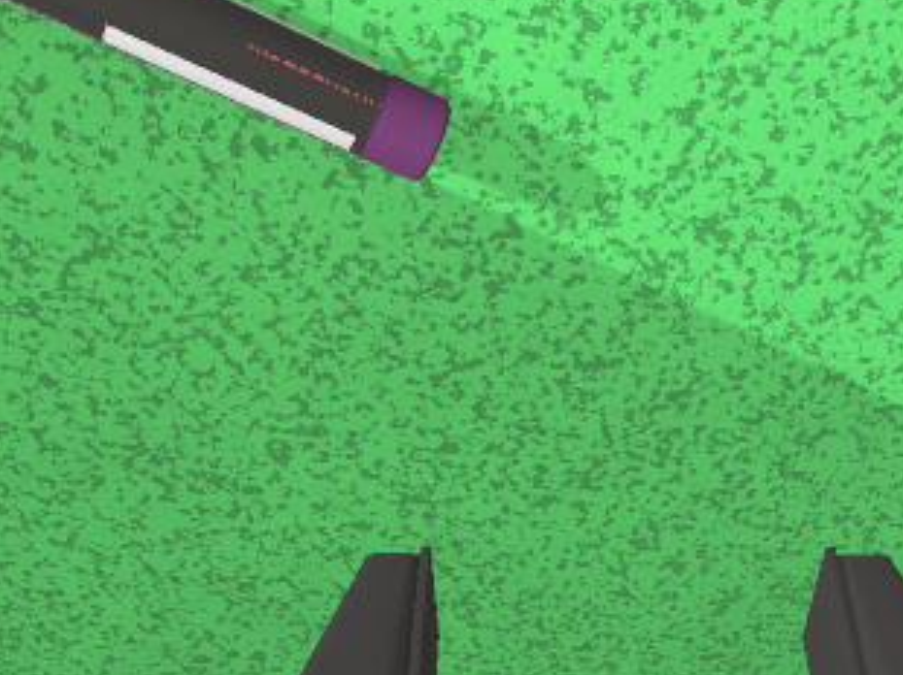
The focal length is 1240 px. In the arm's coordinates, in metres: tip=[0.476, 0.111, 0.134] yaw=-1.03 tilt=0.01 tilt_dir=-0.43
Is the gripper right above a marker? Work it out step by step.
Marker: at (179, 27)
Spot straight below the gripper: (587, 61)
Offset right in the image ≈ -0.073 m
Offset up in the image ≈ 0.015 m
Image right, in the arm's axes = (cos(yaw), sin(yaw)) = (cos(-1.03), sin(-1.03)) = (0.515, -0.857)
Image up, in the arm's axes = (-sin(yaw), cos(yaw)) = (0.857, 0.515)
Move = offset right * image right + offset up * image up = -0.073 * (0.515, -0.857) + 0.015 * (0.857, 0.515) = (-0.025, 0.070) m
Goal = tip + move = (0.476, 0.111) + (-0.025, 0.070) = (0.451, 0.181) m
Distance to move = sqrt((-0.025)^2 + 0.070^2) = 0.074 m
Lined up (within 0.02 m)? 0.074 >= 0.02, so no
